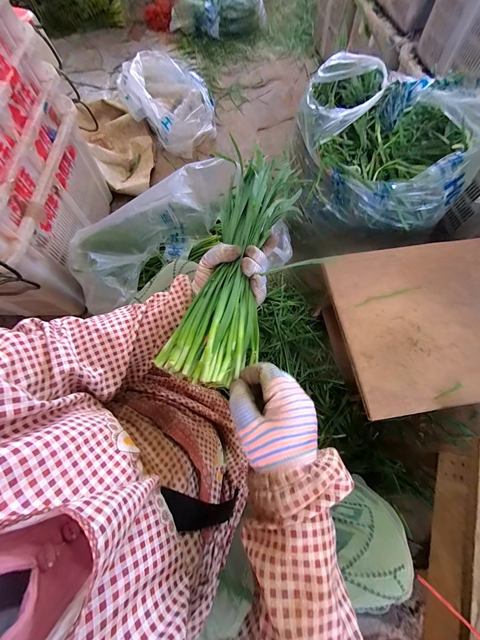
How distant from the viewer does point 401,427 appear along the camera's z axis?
2.440 ft

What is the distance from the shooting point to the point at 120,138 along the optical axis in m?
1.153

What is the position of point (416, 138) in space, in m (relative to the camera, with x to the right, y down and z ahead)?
(0.457, -0.470, 0.621)

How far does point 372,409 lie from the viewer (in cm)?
44.2

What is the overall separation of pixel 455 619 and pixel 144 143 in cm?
170.4

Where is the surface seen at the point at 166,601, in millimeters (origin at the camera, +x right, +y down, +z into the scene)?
(-61, 233, 199)

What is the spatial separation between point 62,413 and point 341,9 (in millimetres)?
2122

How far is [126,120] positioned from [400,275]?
141.6cm

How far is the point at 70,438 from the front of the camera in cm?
20.3

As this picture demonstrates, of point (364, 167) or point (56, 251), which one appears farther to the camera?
point (56, 251)

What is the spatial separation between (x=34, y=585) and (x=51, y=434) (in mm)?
94

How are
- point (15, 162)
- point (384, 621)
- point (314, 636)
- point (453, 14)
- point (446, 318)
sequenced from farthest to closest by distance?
point (453, 14), point (384, 621), point (15, 162), point (446, 318), point (314, 636)

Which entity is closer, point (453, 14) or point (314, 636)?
point (314, 636)

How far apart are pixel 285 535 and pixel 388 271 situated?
1.772 feet

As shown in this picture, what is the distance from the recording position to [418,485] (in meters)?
0.700

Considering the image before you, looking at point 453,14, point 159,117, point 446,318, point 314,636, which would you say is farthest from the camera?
point 159,117

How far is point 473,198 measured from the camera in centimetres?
73.7

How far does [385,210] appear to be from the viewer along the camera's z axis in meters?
0.641

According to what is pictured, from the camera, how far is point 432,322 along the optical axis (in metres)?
0.497

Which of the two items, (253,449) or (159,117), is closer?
(253,449)

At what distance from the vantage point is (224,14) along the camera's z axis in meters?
1.568

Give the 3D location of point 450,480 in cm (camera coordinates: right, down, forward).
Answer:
(36.0, 27.4, 41.0)

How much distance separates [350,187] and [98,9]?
7.468 feet
